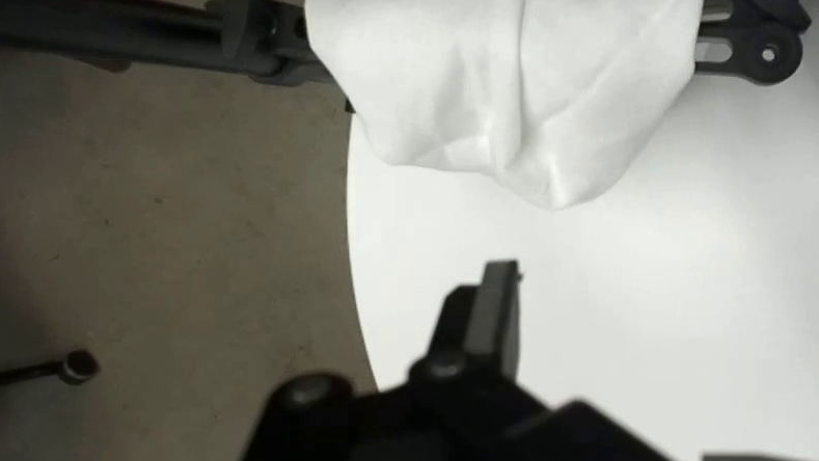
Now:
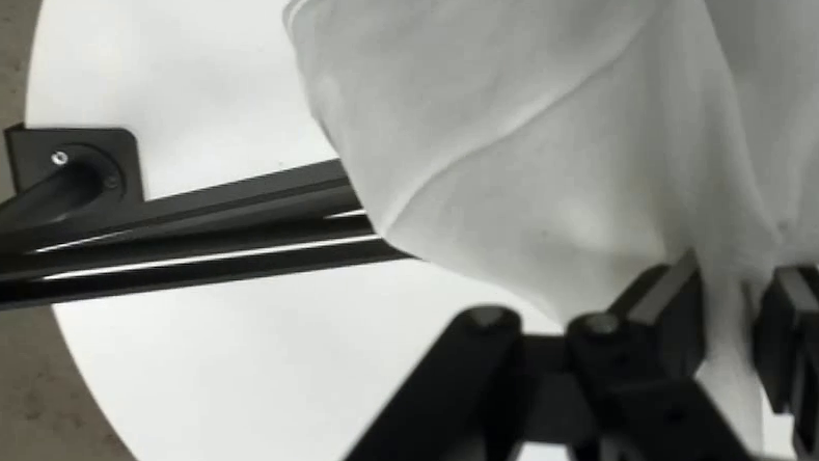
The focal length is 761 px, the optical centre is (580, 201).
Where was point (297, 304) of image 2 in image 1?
[567, 246]
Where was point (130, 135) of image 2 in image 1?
hidden
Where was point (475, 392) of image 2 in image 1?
on the gripper
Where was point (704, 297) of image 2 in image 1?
on the gripper
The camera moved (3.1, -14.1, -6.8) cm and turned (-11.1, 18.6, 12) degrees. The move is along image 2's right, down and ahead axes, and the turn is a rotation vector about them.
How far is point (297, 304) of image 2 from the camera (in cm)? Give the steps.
Same point in image 1: (567, 246)
Lens distortion: small
Without the rotation = (567, 246) rotated by (11.1, -18.6, -12) degrees = (304, 125)
Shift in y = 125 - 304 = -179 px
Pixels from centre = 125 - 201 = -76 px
Depth = (focal length * move down - pixels from centre * move ahead) / shift = (761 * (-14.1) - (-76) * (-6.8)) / (-179) = (-10730.1 - 516.8) / (-179) = -11246.9 / (-179) = 62.8 cm
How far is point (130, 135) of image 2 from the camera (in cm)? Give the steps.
Same point in image 1: hidden, so can't triangulate
Estimated depth ~ 57.2 cm
